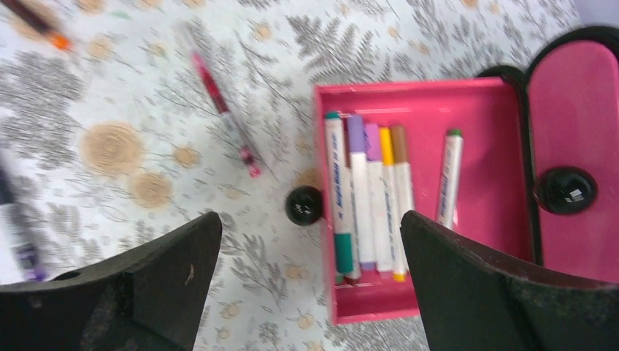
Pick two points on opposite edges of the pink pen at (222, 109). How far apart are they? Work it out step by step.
Real span ≈ 14.2 cm
Opposite edges: (179, 26), (258, 176)
Apparent span = √((258 − 179)² + (176 − 26)²) = 170 px
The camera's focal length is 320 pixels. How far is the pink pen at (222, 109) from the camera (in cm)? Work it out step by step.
Depth = focal length × real span / apparent span = 320 × 14.2 / 170 = 26.7 cm
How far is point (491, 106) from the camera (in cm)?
26.0
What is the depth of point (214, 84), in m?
0.263
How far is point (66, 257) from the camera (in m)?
0.230
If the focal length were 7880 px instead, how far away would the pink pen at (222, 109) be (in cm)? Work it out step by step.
Depth = focal length × real span / apparent span = 7880 × 14.2 / 170 = 658.2 cm
